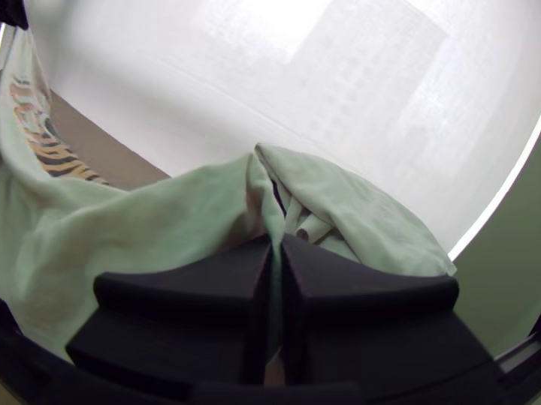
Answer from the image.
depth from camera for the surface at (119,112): 55.8 cm.
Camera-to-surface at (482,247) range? 54.1 cm.
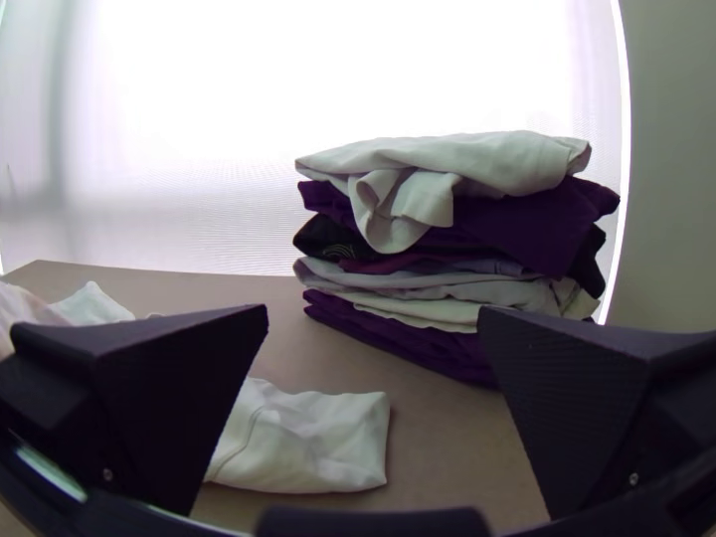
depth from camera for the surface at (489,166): 23.5 cm.
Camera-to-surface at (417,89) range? 55.5 cm.
